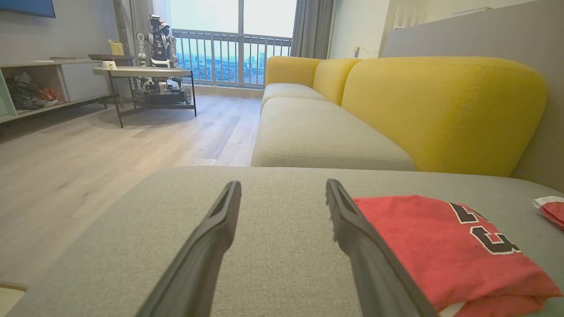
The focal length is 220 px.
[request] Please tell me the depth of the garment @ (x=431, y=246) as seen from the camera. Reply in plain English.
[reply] The range from the camera to the garment @ (x=431, y=246) is 9.6 inches.
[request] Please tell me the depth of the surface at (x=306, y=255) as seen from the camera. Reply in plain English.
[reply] The range from the camera to the surface at (x=306, y=255) is 10.5 inches.
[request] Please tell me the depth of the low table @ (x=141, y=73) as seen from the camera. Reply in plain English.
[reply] The range from the camera to the low table @ (x=141, y=73) is 66.6 inches.
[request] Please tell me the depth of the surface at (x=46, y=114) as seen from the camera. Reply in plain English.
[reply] The range from the camera to the surface at (x=46, y=114) is 77.3 inches.
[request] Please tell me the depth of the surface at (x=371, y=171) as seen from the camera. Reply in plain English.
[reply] The range from the camera to the surface at (x=371, y=171) is 20.5 inches.
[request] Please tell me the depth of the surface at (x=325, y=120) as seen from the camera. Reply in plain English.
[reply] The range from the camera to the surface at (x=325, y=120) is 39.4 inches.
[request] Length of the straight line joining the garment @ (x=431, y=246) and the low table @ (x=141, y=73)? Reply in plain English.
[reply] In the real scene, the garment @ (x=431, y=246) and the low table @ (x=141, y=73) are separated by 83.8 inches, point to point.
